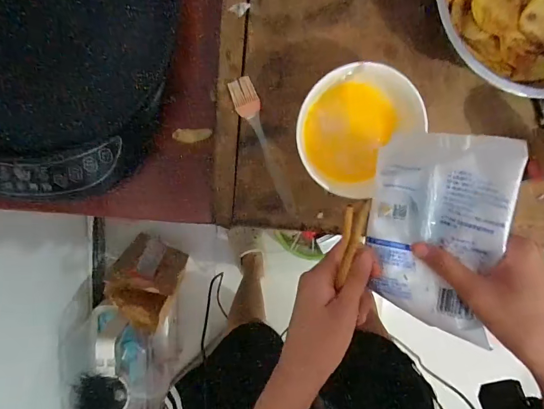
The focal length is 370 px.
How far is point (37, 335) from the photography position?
2.740 feet

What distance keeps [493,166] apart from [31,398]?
103.1cm

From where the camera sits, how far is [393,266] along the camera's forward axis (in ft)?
0.995

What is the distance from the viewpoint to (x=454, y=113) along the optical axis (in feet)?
1.374

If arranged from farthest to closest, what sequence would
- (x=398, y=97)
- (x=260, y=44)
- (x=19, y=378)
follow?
1. (x=19, y=378)
2. (x=260, y=44)
3. (x=398, y=97)

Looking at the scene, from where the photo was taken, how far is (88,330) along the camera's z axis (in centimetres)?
108.0

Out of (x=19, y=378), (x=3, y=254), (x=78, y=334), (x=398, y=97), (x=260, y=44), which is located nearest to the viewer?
(x=398, y=97)

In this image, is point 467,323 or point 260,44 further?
point 260,44

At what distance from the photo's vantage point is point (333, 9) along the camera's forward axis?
1.285 feet

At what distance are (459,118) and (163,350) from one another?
96.2 cm

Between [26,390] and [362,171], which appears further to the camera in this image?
[26,390]

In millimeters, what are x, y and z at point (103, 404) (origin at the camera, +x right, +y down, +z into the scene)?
(-420, 498, 913)

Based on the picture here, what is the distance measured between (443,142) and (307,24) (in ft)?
0.696

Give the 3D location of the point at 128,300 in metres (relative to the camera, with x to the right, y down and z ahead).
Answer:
(-0.359, 0.240, 0.918)

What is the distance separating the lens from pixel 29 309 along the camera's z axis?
798mm

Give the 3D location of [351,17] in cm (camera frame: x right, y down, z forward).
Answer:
(8.5, -20.1, 39.2)

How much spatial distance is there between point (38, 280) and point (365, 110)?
2.627ft

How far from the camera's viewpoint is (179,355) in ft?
3.955

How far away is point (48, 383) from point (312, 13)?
100.7 cm

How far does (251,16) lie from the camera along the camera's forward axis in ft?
1.274

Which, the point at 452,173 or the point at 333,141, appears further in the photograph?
the point at 333,141

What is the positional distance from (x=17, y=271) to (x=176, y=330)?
0.564 metres

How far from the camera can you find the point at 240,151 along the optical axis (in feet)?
1.352
